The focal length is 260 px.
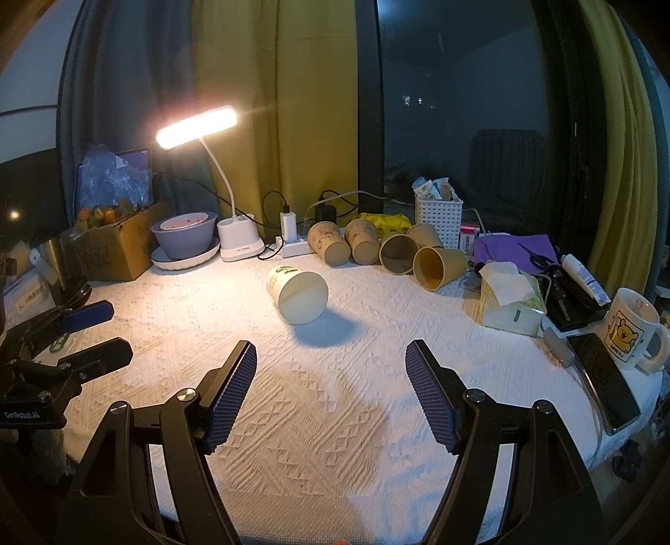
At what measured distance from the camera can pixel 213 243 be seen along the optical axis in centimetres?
55.6

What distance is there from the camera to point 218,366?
26.4 centimetres

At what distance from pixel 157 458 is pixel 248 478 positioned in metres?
0.09

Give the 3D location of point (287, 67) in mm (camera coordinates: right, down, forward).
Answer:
(-94, -432, 405)

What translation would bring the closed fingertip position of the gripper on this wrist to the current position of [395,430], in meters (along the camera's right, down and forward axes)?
(0.054, 0.099, 0.062)

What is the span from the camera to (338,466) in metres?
0.16

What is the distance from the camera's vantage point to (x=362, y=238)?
0.48 m

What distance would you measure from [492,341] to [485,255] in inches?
9.02

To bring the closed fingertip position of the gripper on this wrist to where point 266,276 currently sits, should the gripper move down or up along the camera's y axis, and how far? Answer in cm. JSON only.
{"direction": "up", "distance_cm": 3.4}

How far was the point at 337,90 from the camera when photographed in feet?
1.44

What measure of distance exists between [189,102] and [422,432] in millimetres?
692

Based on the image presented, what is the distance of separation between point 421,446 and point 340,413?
0.263 ft

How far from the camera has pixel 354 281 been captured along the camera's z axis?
1.426ft

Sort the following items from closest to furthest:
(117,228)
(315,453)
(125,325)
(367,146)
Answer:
1. (315,453)
2. (125,325)
3. (117,228)
4. (367,146)

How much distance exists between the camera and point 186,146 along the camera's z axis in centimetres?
49.0

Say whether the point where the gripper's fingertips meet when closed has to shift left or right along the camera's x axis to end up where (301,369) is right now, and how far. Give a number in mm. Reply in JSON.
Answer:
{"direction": "left", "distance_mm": 34}

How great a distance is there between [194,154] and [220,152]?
0.274ft

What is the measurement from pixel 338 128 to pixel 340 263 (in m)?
0.29

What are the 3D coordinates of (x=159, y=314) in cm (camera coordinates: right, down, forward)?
(-27.7, 6.4, 34.6)

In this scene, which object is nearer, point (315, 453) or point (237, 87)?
point (315, 453)

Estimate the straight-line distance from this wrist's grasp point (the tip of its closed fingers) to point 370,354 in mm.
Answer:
167

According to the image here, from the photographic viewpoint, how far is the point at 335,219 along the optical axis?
0.56 m

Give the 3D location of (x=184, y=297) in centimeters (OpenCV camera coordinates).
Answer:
(-25.7, 3.8, 39.6)

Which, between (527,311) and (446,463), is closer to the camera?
(446,463)

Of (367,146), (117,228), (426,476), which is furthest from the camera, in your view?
(367,146)

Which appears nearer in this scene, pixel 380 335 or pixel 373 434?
pixel 373 434

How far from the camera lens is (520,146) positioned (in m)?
0.61
